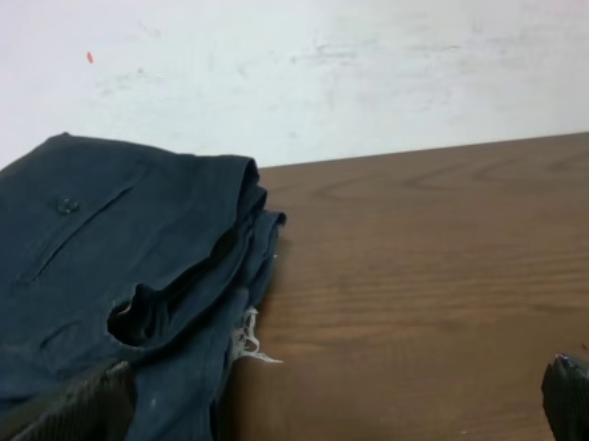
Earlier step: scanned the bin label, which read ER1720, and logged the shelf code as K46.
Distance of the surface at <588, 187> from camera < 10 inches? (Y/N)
N
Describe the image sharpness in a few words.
Slightly soft and a bit grainy.
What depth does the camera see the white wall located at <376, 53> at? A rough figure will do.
21 inches
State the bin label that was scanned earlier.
The bin label read ER1720.
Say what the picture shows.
A folded dark blue fabric item, possibly a garment, with a frayed white edge lies on a brown wood-grain surface in front of a scuffed white wall, with dark gripper tips at the lower corners.
